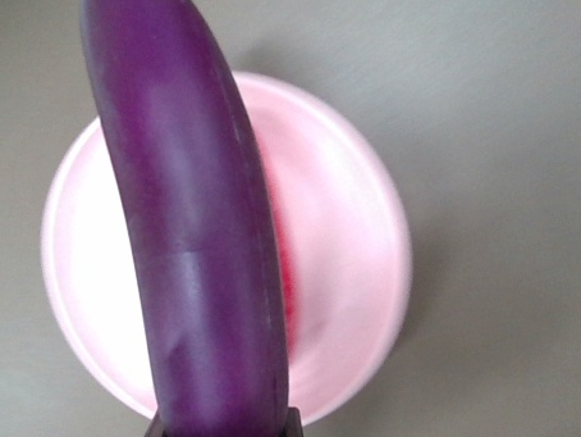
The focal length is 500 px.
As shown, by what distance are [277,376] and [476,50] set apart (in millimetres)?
197

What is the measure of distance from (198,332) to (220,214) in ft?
0.09

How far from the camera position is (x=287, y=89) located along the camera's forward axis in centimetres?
24.4

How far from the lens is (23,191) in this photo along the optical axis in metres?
0.30

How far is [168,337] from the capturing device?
0.12 m

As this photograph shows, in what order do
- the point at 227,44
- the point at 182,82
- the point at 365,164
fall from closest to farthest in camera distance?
the point at 182,82, the point at 365,164, the point at 227,44

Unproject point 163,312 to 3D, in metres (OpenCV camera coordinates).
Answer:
(-0.031, 0.023, 0.119)

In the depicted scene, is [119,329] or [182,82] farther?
[119,329]

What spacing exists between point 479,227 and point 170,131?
19.7cm

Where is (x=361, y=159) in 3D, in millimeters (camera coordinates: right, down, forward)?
(34, -28, 246)

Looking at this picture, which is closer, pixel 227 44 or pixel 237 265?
pixel 237 265

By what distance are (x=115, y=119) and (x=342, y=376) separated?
19.8cm

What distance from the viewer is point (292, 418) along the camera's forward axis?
0.15 metres

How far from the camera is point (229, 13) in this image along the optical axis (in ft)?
0.87

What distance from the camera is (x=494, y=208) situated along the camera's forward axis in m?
0.26

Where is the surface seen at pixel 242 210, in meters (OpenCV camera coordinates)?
(-0.012, -0.002, 0.118)

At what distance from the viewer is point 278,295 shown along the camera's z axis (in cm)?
12.9

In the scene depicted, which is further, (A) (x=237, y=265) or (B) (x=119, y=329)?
(B) (x=119, y=329)

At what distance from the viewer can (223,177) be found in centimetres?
11.5

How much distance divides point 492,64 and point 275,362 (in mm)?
195

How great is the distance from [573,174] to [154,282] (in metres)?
0.22

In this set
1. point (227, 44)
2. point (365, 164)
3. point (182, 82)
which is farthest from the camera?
point (227, 44)

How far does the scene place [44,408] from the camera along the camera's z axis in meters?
0.32
